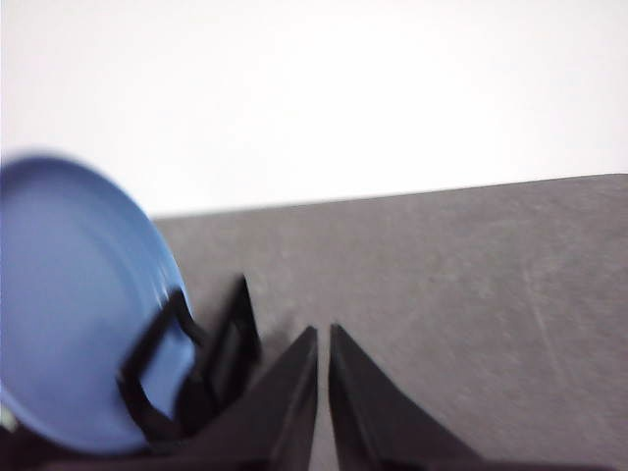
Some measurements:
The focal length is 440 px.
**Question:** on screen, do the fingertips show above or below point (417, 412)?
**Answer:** Above

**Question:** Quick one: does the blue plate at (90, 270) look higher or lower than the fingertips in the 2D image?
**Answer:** Higher

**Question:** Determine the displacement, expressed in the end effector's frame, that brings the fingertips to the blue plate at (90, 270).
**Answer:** 172 millimeters left, 72 millimeters down, 194 millimeters forward

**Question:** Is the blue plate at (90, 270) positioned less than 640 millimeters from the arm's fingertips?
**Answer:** Yes

